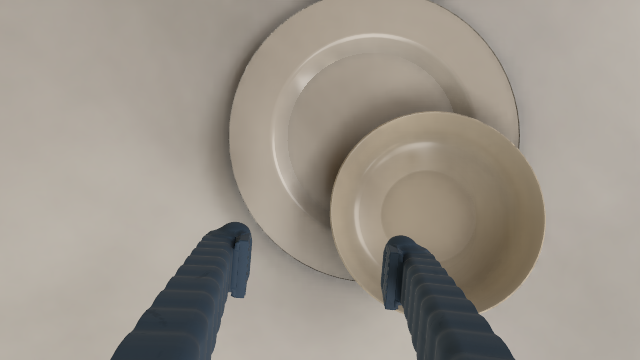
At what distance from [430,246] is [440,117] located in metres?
0.12

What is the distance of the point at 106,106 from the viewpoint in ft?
1.33

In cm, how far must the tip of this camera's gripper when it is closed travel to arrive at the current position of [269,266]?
13.0

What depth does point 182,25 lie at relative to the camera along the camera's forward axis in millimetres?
404

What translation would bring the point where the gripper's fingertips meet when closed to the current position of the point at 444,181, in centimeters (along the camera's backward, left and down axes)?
(-9.9, -12.3, -5.9)

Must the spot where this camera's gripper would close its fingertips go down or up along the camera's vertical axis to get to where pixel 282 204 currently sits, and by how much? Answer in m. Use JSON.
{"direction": "up", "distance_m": 0.037}

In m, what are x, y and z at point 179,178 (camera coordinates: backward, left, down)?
(-0.409, 0.141, -0.002)

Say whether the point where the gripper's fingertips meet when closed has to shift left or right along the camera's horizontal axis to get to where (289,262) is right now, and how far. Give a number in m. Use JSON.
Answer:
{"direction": "left", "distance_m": 0.029}

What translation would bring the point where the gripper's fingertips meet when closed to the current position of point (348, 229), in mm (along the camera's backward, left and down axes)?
(-85, -29, -14)

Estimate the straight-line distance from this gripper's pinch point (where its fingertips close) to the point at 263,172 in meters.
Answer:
0.13

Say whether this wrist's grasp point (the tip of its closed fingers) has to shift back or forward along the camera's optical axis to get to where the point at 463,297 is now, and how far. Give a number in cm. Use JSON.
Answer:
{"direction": "back", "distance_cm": 10.9}

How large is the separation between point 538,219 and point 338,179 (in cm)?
17.1

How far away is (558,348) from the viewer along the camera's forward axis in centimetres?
42.3

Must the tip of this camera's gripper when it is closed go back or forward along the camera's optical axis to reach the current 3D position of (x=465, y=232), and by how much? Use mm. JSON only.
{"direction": "forward", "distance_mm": 88}

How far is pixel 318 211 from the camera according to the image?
0.40 m

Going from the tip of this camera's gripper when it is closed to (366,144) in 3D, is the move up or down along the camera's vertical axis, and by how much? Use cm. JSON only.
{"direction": "up", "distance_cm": 9.3}

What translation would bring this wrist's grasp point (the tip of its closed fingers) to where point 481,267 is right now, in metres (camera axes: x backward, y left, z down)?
(-0.073, -0.149, 0.019)

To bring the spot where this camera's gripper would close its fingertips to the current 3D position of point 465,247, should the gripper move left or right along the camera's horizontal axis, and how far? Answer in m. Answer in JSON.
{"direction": "right", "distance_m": 0.139}

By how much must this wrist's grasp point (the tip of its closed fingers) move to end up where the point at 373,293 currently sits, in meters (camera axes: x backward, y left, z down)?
(-0.048, -0.048, 0.035)

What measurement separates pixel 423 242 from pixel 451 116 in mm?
120
